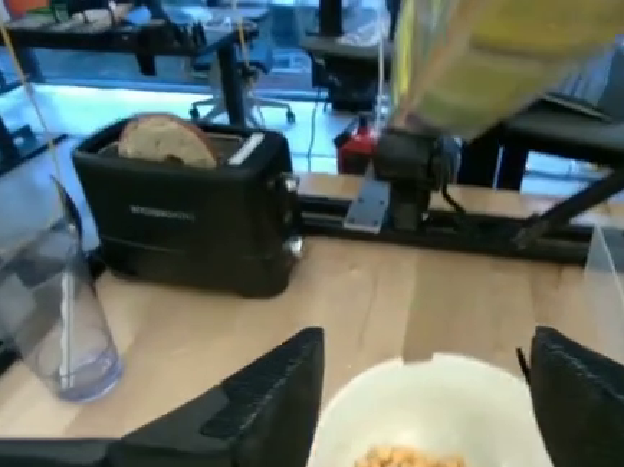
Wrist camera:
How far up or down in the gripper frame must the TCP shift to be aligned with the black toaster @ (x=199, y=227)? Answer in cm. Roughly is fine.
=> It's 8 centimetres down in the gripper's frame.
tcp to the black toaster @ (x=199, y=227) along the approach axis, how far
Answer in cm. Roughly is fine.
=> Looks like 38 centimetres.
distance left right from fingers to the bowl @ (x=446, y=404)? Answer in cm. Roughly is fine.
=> Maybe 4 centimetres to the right.
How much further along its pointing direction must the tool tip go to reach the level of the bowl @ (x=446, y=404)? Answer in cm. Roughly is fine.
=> 21 centimetres forward.
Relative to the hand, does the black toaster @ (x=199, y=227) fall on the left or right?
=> Left, judging by the image.
